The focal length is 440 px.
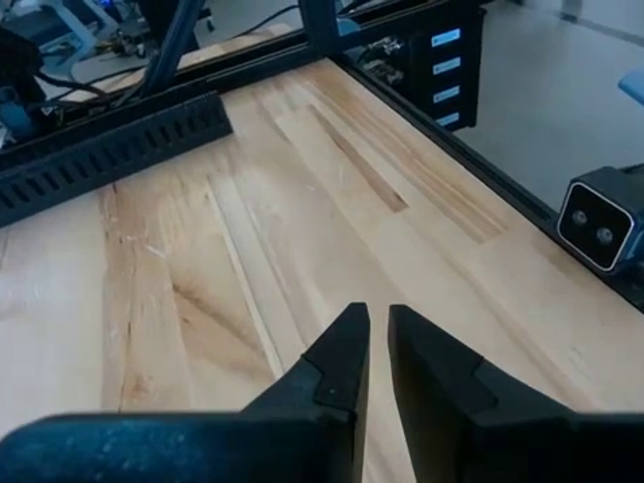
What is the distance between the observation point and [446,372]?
68mm

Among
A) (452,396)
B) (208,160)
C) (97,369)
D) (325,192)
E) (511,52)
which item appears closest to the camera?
(452,396)

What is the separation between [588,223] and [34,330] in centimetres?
37.6

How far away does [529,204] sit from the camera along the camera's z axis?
31.1cm

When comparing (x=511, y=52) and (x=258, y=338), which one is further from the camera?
(x=511, y=52)

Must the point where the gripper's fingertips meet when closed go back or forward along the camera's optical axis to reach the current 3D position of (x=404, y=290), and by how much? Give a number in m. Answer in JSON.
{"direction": "forward", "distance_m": 0.170}

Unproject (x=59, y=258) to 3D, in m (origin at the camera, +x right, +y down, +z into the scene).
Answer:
(-0.220, 0.014, 0.371)

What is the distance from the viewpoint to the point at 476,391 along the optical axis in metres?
0.062

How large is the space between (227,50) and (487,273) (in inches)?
20.45

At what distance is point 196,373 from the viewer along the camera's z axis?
265 mm

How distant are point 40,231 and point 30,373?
163 mm

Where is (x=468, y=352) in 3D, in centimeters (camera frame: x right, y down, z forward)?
(2.6, 2.0, 7.6)

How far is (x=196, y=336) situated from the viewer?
28.5cm

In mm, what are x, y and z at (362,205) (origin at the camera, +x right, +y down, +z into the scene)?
(33, -28, 344)

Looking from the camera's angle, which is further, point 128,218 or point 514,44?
point 514,44

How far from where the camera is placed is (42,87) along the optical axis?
1.601 feet

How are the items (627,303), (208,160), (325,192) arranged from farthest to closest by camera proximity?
(208,160)
(325,192)
(627,303)

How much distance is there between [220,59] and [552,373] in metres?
0.521

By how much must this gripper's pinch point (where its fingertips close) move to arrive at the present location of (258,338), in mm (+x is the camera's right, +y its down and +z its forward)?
(-54, 41, 165)

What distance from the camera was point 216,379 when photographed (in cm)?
25.9

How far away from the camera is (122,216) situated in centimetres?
39.6

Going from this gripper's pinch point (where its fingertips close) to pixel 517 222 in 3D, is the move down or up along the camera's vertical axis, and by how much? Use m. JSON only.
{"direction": "up", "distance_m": 0.034}

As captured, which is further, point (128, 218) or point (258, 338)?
point (128, 218)

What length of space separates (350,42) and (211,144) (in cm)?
23.6

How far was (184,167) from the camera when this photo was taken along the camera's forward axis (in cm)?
43.7

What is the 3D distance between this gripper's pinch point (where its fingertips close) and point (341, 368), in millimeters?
40

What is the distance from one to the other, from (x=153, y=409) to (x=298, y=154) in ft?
0.826
